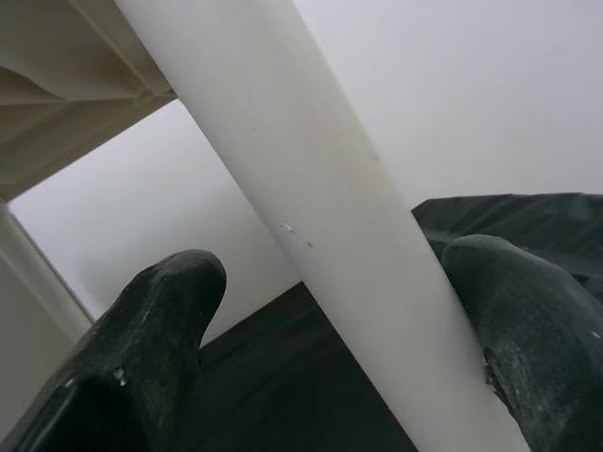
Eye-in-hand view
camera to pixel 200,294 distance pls 0.078 m.
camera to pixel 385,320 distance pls 0.082 m.
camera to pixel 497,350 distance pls 0.075 m.
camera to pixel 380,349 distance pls 0.085 m.
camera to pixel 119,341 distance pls 0.062 m.
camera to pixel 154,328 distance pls 0.066 m.
